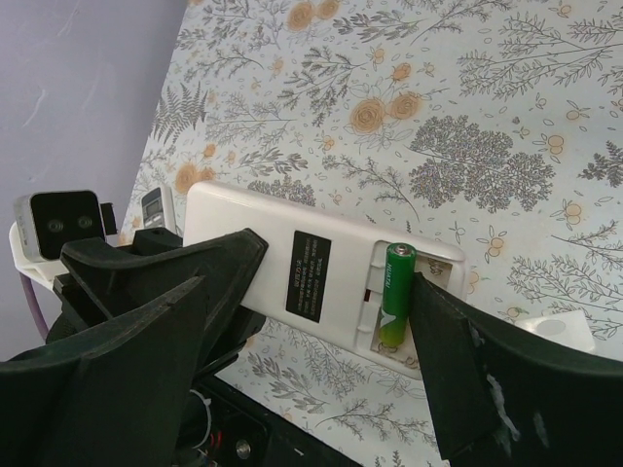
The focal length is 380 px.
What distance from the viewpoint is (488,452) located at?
84mm

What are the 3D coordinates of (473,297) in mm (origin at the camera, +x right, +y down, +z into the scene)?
(139, 51, 328)

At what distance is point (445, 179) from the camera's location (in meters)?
0.36

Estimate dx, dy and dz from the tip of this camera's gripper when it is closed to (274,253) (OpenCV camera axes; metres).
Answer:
(-0.015, -0.012, 0.014)

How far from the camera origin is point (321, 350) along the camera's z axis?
1.293ft

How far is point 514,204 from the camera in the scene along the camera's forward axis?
0.32 metres

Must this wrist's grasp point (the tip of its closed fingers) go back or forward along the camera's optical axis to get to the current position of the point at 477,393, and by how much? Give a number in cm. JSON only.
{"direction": "back", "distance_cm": 6.1}

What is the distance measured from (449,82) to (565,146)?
0.12 m

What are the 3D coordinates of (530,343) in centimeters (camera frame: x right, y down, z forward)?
(4.8, 2.3, 8.4)

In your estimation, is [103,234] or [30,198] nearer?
[30,198]

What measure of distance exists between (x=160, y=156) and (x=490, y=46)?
1.527 ft

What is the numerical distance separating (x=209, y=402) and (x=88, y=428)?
411mm

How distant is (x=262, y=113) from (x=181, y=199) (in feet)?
0.56

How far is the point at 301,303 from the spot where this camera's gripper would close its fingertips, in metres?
0.01

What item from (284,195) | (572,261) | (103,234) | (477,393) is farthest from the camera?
(284,195)

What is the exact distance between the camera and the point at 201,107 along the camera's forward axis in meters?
0.55

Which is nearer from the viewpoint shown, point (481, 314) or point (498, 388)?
point (498, 388)

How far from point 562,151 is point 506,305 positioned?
13.4 cm

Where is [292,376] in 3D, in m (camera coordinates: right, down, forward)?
(-0.021, 0.148, 0.407)

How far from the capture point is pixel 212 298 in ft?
0.57

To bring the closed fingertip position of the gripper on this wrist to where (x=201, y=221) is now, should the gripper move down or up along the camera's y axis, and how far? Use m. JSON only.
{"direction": "up", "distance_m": 0.027}

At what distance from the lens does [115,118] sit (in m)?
0.59

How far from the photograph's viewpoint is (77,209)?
9.55 inches

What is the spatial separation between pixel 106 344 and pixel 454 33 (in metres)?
0.41

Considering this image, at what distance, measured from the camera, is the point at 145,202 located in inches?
22.12

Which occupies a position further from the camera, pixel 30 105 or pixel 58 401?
pixel 30 105

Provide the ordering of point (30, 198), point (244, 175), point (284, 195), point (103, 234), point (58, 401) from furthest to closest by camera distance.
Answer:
point (244, 175)
point (284, 195)
point (103, 234)
point (30, 198)
point (58, 401)
